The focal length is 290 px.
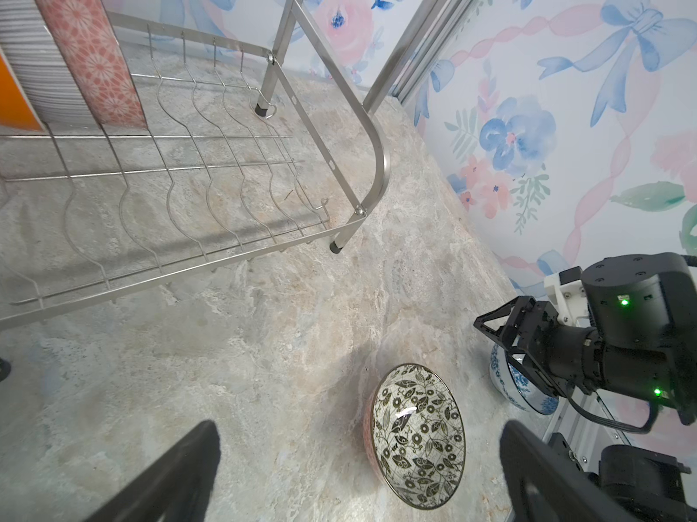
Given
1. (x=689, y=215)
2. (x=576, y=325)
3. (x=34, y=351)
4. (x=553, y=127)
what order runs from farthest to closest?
1. (x=553, y=127)
2. (x=689, y=215)
3. (x=576, y=325)
4. (x=34, y=351)

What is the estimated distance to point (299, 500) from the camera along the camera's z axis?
254mm

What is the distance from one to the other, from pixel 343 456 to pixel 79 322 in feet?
0.826

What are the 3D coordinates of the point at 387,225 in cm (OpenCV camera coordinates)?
(6.6, -5.4, 48.6)

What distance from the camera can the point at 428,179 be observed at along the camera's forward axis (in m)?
0.627

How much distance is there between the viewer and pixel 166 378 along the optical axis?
0.249 meters

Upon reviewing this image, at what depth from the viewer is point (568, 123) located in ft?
1.749

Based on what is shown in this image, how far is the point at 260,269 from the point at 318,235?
0.077 metres

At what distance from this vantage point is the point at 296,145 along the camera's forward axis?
1.517ft

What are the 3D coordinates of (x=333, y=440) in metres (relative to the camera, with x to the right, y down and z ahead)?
(-0.014, 0.168, 0.290)

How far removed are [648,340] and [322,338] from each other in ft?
0.977

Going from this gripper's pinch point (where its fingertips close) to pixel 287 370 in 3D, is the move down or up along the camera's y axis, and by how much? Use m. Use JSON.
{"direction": "down", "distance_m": 0.052}

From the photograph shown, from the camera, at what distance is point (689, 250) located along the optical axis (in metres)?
0.445

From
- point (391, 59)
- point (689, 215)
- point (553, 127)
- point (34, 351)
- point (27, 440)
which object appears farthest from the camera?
point (553, 127)

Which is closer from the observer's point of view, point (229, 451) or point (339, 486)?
point (229, 451)

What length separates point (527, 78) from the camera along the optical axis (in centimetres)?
56.8

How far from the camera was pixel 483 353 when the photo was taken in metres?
0.463

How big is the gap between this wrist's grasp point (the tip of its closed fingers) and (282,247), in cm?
22.7

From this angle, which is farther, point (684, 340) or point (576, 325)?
point (576, 325)

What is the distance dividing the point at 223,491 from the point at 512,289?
0.588m

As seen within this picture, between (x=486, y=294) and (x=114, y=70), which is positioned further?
(x=486, y=294)

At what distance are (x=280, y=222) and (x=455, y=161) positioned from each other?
1.693 ft

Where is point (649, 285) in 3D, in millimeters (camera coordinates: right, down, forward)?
(239, 18, 218)

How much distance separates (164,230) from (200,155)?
0.108 metres

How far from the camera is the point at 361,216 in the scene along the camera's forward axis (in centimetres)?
33.8

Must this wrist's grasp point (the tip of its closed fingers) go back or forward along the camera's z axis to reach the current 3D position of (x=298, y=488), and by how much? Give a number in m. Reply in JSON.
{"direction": "forward", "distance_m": 0.164}

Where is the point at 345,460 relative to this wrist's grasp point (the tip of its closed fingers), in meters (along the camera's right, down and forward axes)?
(-0.006, 0.133, 0.194)
